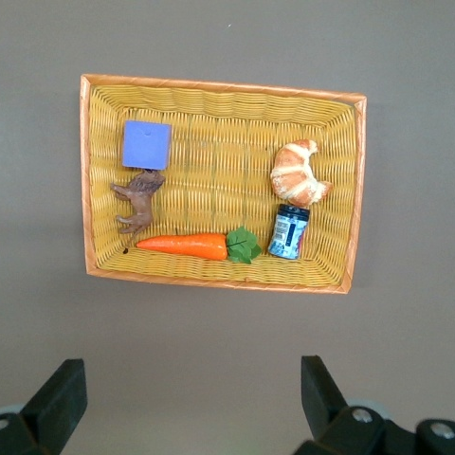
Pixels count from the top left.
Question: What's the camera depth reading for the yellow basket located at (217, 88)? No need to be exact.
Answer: Approximately 49 cm.

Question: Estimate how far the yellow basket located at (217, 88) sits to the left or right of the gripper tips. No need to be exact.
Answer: Right 1 cm.

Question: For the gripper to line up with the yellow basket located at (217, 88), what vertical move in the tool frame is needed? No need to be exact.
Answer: Up 21 cm.

